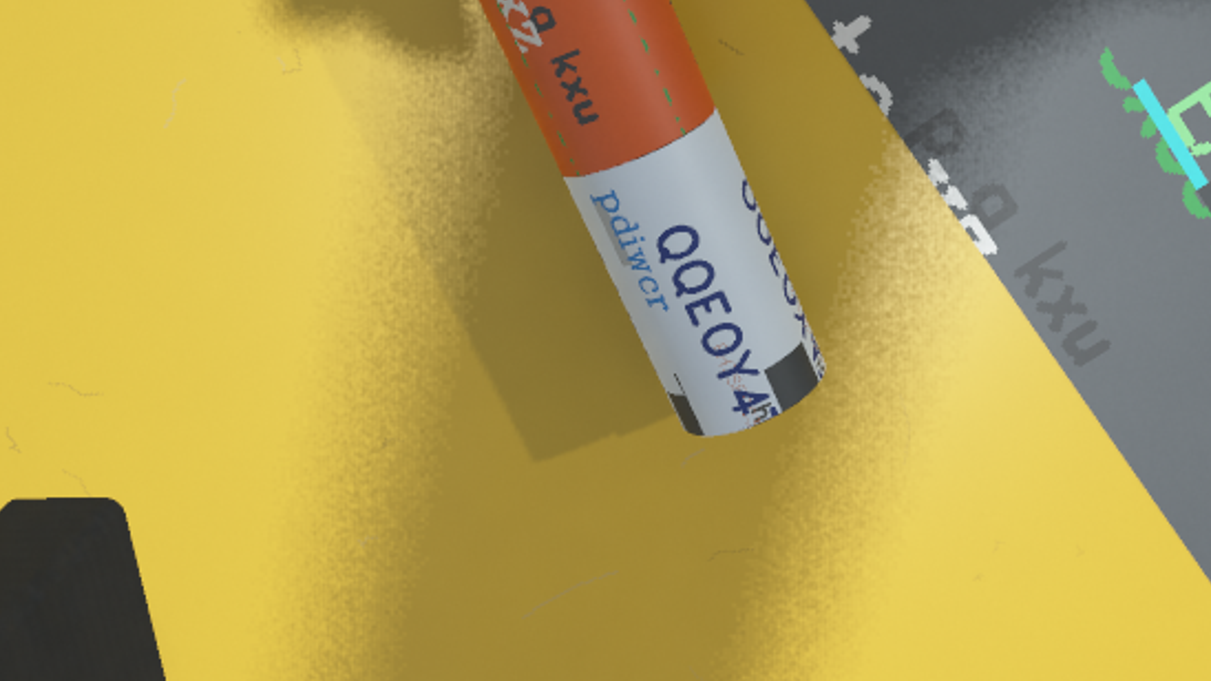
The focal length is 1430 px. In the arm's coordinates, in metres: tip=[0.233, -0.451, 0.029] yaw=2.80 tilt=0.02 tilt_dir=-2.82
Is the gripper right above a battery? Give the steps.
Battery: at (639, 144)
Where the gripper would land: (818, 166)
Gap right in the image ≈ -0.021 m
Gap up in the image ≈ 0.008 m
Image right, in the arm's axes = (cos(yaw), sin(yaw)) = (cos(2.80), sin(2.80)) = (-0.942, 0.335)
Image up, in the arm's axes = (-sin(yaw), cos(yaw)) = (-0.335, -0.942)
Move = gap right × image right + gap up × image up = -0.021 × (-0.942, 0.335) + 0.008 × (-0.335, -0.942) = (0.017, -0.015) m
Target = tip + move = (0.233, -0.451) + (0.017, -0.015) = (0.250, -0.466) m
Distance to move = √(0.017² + (-0.015)²) = 0.023 m
Lined up (within 0.02 m)? 0.023 ≥ 0.02, so no
